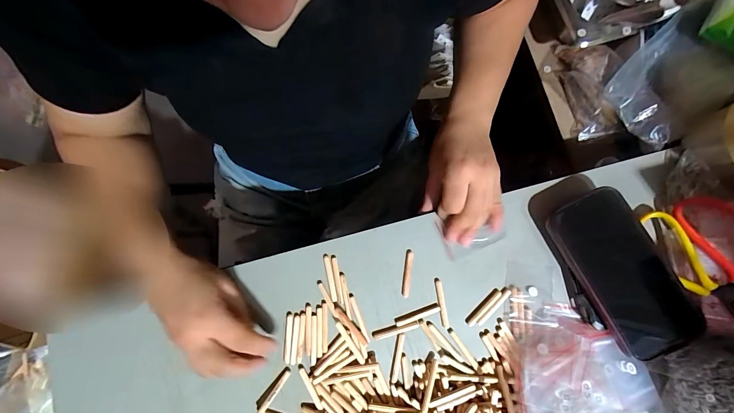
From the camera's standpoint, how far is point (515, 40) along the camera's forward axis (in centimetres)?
36.6

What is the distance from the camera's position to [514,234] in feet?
1.156

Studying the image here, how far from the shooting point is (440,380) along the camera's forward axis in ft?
1.058

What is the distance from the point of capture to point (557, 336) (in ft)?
1.061

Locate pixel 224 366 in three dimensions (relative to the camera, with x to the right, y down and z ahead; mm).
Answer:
(-127, 142, 280)

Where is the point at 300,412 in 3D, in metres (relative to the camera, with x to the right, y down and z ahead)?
(-0.069, 0.213, 0.325)

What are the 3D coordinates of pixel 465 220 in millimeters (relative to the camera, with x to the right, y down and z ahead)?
(102, 15, 326)

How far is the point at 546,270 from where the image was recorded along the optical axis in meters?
0.344

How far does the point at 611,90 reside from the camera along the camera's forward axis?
0.353 metres

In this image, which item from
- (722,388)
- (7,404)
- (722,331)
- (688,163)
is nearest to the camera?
(722,388)

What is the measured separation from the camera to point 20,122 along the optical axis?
1536 mm

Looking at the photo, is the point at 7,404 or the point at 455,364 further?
the point at 7,404

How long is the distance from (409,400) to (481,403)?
69 millimetres

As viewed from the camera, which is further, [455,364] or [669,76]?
[669,76]

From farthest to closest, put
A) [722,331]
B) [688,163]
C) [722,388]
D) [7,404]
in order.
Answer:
[7,404] → [688,163] → [722,331] → [722,388]

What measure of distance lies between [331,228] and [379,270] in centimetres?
23.9

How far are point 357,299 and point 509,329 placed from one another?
0.163 metres

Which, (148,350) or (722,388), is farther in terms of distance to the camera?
(148,350)

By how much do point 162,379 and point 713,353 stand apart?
0.539m

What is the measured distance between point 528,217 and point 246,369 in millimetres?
331

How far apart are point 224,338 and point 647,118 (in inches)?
20.16

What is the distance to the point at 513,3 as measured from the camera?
35.0 cm

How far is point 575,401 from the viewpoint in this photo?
293 millimetres
